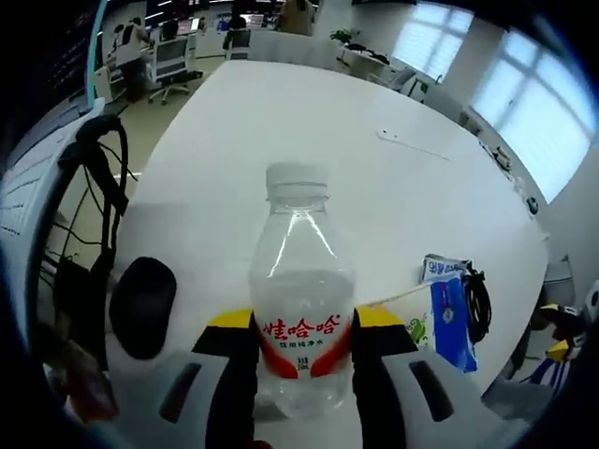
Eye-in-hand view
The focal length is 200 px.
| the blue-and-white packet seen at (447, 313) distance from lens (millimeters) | 168 |
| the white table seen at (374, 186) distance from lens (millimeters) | 291 |
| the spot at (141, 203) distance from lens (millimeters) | 189 |
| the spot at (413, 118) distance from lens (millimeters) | 582 |
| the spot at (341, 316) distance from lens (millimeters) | 84 |
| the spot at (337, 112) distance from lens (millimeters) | 418 |
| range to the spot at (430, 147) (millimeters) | 464 |
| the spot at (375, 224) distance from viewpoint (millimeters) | 250 |
